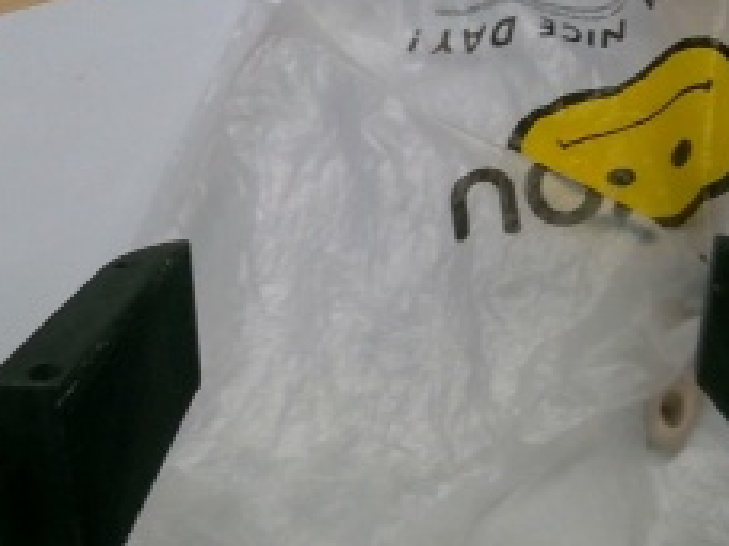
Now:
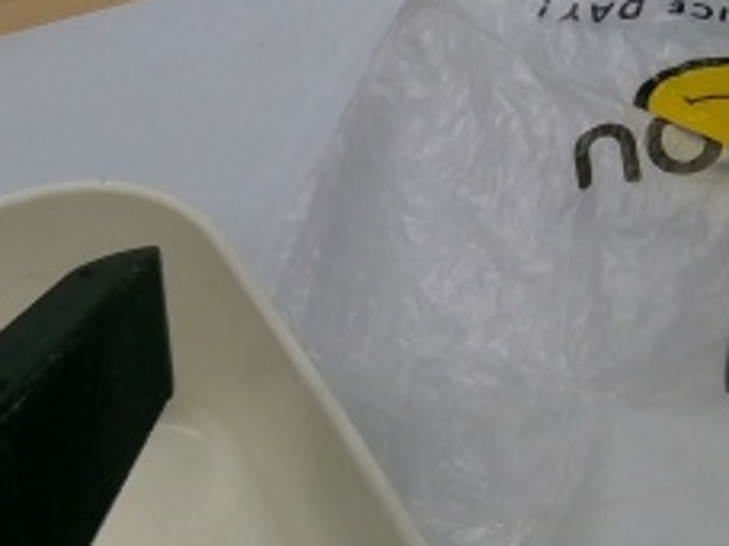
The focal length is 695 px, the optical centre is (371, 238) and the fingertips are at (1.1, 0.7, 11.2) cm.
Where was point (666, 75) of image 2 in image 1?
[539, 113]
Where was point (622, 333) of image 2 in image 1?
[501, 406]
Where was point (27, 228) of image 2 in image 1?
out of view
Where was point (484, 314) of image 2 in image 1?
[350, 391]
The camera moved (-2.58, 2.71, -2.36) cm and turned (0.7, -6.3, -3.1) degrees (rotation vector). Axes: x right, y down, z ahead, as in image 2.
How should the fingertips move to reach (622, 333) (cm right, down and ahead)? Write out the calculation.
Match in image 1: (501, 406)
Lens distortion: small
Without the rotation = (501, 406) rotated by (-0.7, 6.3, 3.1) degrees = (573, 429)
Parallax in y = 429 - 333 = 96 px
Pixels from centre = 429 - 238 = 191 px
Depth = (focal length * move down - pixels from centre * move ahead) / parallax = (695 * 2.71 - 191 * (-2.36)) / 96 = (1883.45 - (-450.76)) / 96 = 2334.21 / 96 = 24.3 cm
Right of the camera = (x - centre x) * depth / focal length = (622 - 371) * 24.3 / 695 = 8.8 cm
Down from the camera = (y - centre y) * depth / focal length = (333 - 238) * 24.3 / 695 = 3.3 cm
From the fingertips = (right, down, depth) - fingertips = (8.8, 3.3, 24.3) - (1.1, 0.7, 11.2) = (7.7, 2.6, 13.1) cm
If I closed now, would that point be between the fingertips? no
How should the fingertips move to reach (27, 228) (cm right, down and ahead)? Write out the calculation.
Match in image 1: out of view, so can't triangulate
Estimated depth: about 16.2 cm
Right of the camera = (x - centre x) * depth / focal length = (27 - 371) * 16.2 / 695 = -8.0 cm
Down from the camera = (y - centre y) * depth / focal length = (228 - 238) * 16.2 / 695 = -0.2 cm
From the fingertips = (right, down, depth) - fingertips = (-8.0, -0.2, 16.2) - (1.1, 0.7, 11.2) = (-9.1, -0.9, 5.0) cm
If I closed now, would that point be between the fingertips? no
